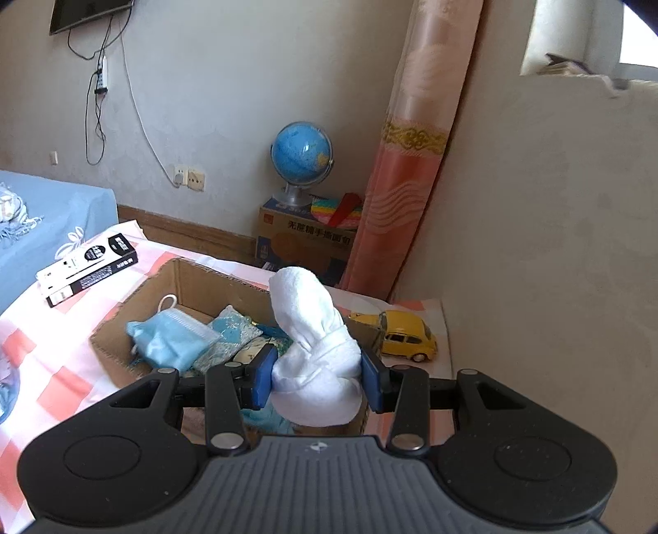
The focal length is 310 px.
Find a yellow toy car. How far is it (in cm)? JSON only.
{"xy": [407, 336], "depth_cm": 32.3}
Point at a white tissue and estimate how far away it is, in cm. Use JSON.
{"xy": [316, 388], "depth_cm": 12.0}
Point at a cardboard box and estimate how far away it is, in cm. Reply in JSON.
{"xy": [291, 238], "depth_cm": 101.1}
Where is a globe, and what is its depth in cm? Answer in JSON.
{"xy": [302, 153], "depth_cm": 88.2}
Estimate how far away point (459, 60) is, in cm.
47.9
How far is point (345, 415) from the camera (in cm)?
12.4
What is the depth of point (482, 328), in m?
0.303
